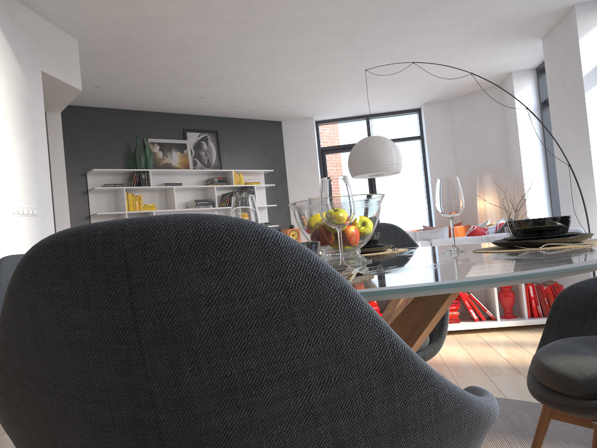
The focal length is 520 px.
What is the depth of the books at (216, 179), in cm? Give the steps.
Endpoints: (206, 179), (227, 179)
Actual size: about 33.8 cm
Size in pixels = 227 - 206 = 21 px
Depth = focal length * actual size / size in pixels = 520 * 33.8 / 21 = 837.0 cm
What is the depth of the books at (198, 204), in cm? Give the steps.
Endpoints: (186, 204), (214, 203)
Actual size: about 45.3 cm
Size in pixels = sqrt((214 - 186)^2 + (204 - 203)^2) = 28 px
Depth = focal length * actual size / size in pixels = 520 * 45.3 / 28 = 841.3 cm
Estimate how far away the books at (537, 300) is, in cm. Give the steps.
Endpoints: (532, 283), (541, 317)
Actual size: about 27.5 cm
Size in pixels = sqrt((541 - 532)^2 + (317 - 283)^2) = 35 px
Depth = focal length * actual size / size in pixels = 520 * 27.5 / 35 = 408.6 cm
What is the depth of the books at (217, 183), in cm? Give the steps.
Endpoints: (205, 183), (227, 182)
Actual size: about 35.4 cm
Size in pixels = sqrt((227 - 205)^2 + (183 - 182)^2) = 22 px
Depth = focal length * actual size / size in pixels = 520 * 35.4 / 22 = 836.7 cm
